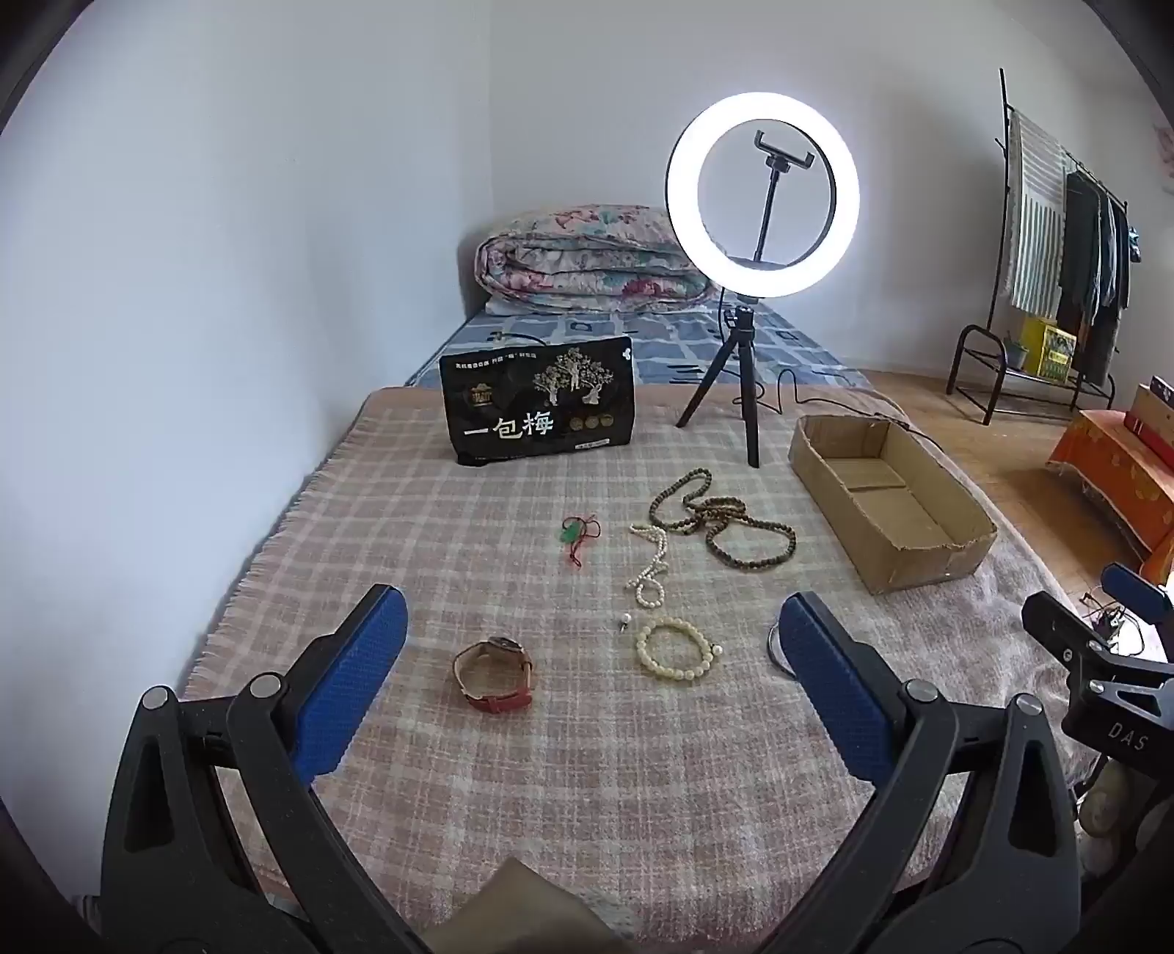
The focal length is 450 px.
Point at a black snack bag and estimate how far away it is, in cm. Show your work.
Location: (519, 398)
Opposite edges: (445, 412), (633, 385)
Size in the image = sqrt((633 - 445)**2 + (412 - 385)**2) = 190 px
Real size ~ 23.7 cm
Distance from the camera = focal length * real size / size in the image = 450 * 23.7 / 190 = 56.1 cm
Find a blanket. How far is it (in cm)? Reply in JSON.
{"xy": [621, 260], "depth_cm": 123.1}
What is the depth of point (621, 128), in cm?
139.8
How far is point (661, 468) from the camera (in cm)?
55.6
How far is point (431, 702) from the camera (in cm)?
29.0
